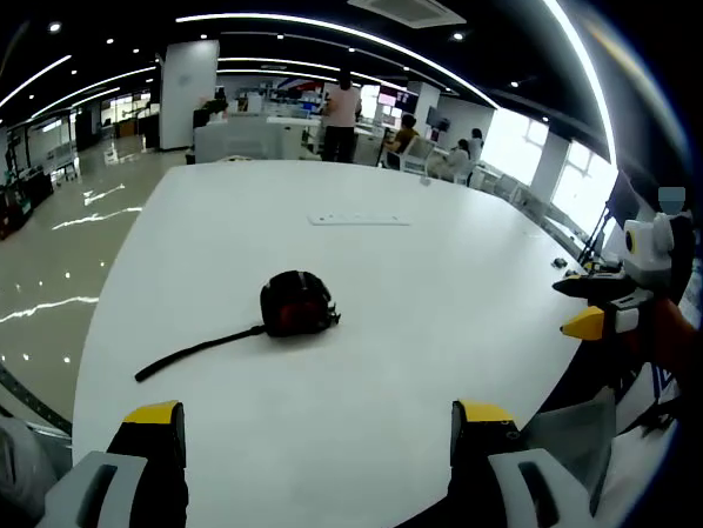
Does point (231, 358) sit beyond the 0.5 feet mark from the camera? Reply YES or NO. YES.
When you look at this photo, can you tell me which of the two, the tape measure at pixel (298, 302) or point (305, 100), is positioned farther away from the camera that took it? Point (305, 100).
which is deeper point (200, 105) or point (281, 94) Point (281, 94).
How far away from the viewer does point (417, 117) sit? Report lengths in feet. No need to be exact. 13 feet.
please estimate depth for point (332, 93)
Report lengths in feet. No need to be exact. 8 feet.
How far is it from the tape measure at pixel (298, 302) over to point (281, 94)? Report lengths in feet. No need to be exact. 21 feet.
